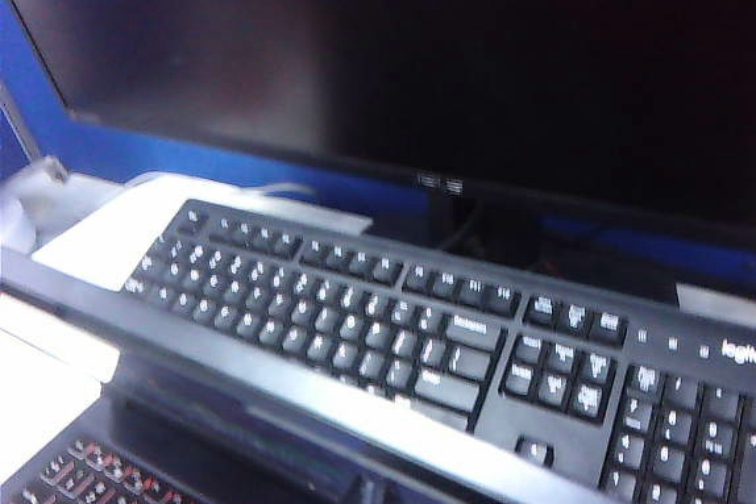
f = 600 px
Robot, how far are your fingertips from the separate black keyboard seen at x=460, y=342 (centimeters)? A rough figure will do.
Approximately 27 cm.
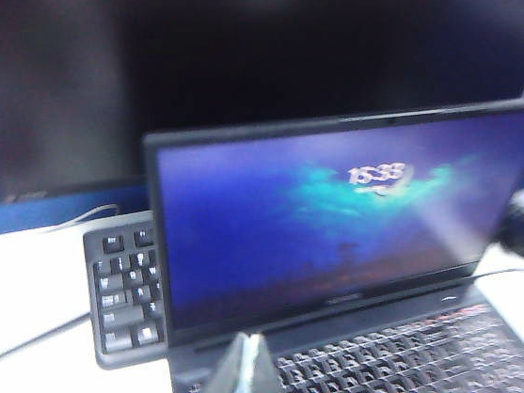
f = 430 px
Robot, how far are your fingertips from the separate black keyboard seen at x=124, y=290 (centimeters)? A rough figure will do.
Approximately 39 cm.
